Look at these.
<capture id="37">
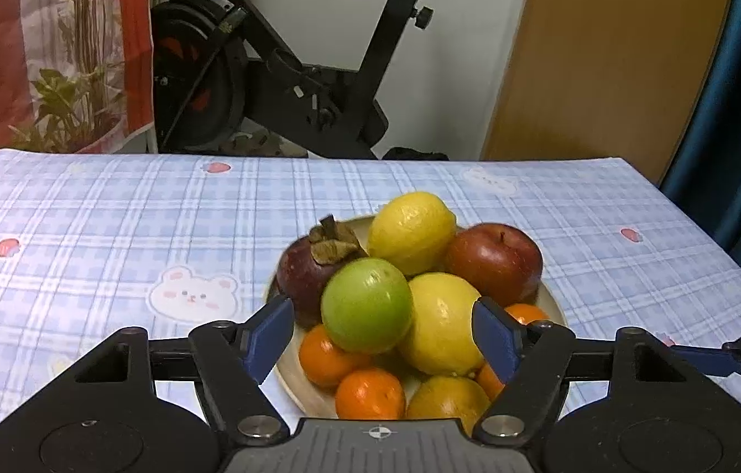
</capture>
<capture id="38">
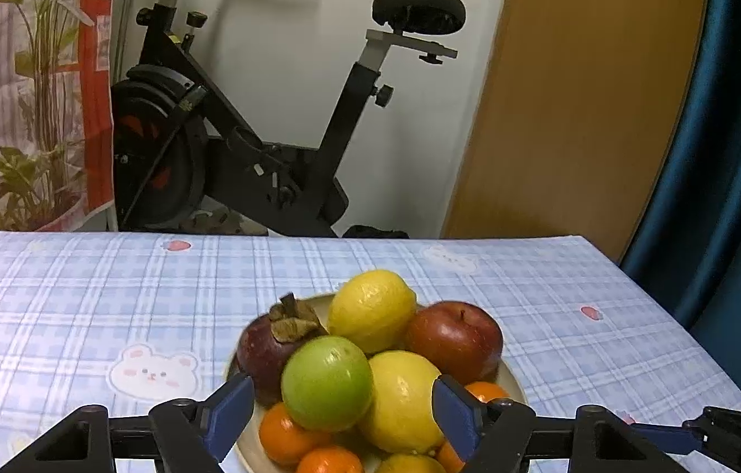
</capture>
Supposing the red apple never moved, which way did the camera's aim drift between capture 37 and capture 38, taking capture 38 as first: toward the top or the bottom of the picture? the bottom
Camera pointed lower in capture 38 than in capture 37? no
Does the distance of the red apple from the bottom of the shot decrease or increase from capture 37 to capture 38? decrease
